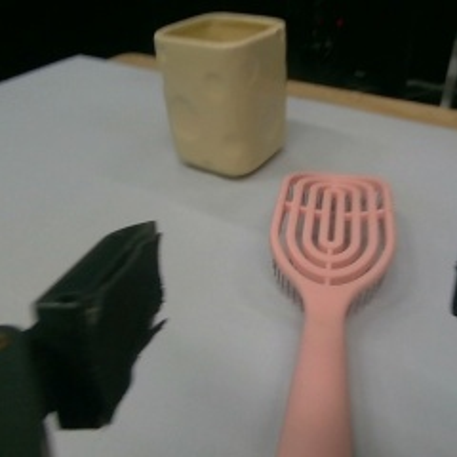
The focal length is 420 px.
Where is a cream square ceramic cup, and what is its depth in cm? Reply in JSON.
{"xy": [223, 48], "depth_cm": 28.0}
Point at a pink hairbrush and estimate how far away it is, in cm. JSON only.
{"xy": [332, 233], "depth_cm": 25.2}
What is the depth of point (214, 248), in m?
0.284
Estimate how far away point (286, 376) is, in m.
0.208
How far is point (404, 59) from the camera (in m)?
1.646
